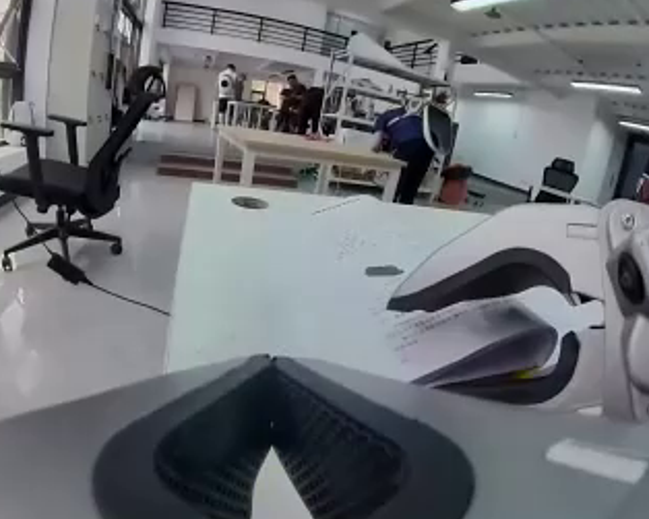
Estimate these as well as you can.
depth from camera for the surface at (50,218)
Use m. about 1.62 meters
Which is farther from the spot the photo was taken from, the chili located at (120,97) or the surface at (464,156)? No chili in view, so I can't say.
Could you work out the distance between the surface at (50,280) and the office chair located at (79,178)? Use m. about 0.55 meters
